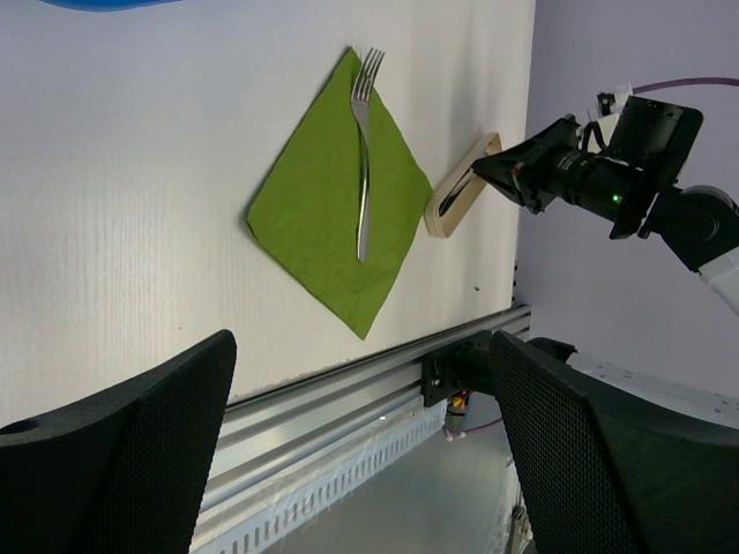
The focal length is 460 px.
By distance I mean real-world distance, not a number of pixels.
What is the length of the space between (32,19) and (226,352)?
21.4 centimetres

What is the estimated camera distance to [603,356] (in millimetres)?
826

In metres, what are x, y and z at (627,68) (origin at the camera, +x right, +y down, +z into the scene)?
(0.430, -0.353, 0.750)

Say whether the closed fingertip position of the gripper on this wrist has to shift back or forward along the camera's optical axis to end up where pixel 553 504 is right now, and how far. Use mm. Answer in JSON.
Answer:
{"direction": "back", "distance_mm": 52}

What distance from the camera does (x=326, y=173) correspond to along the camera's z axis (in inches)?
15.55

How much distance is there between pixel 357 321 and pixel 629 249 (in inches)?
22.48

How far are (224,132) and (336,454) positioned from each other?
32.1cm

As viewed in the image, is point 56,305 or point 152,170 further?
point 152,170

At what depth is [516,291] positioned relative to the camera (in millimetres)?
909

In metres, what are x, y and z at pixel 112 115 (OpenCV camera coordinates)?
(-0.147, -0.093, 0.255)

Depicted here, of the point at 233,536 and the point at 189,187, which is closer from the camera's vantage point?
the point at 189,187

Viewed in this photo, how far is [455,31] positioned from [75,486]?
60.5 centimetres

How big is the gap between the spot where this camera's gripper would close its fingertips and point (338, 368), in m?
0.310

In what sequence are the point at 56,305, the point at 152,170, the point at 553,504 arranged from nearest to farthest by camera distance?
the point at 553,504 → the point at 56,305 → the point at 152,170

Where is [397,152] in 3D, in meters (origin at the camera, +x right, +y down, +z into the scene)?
(0.029, -0.134, 0.477)

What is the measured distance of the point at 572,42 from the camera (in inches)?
31.33

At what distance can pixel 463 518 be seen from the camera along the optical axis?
2.475 ft

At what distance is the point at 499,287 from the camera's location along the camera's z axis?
765mm

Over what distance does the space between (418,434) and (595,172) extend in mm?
377

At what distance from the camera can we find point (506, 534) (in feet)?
3.152

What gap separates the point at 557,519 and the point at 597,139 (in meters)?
0.526

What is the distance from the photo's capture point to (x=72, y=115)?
0.785 feet

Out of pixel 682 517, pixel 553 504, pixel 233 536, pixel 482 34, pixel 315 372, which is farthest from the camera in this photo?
pixel 482 34

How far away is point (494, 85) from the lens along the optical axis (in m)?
0.655

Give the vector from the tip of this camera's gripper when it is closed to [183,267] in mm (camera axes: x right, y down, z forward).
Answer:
(-122, -27, 152)

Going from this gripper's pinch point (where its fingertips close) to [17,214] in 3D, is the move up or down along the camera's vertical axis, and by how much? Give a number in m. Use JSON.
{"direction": "up", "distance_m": 0.051}

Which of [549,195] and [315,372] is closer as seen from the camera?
[315,372]
